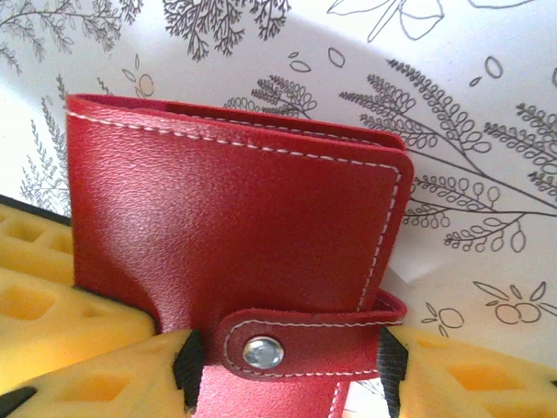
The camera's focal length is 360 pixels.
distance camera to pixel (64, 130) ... 16.3 centimeters
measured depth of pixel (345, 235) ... 7.9 centimeters
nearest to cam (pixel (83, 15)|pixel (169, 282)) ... pixel (169, 282)
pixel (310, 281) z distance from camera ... 8.5 centimeters
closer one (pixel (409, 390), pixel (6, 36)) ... pixel (409, 390)
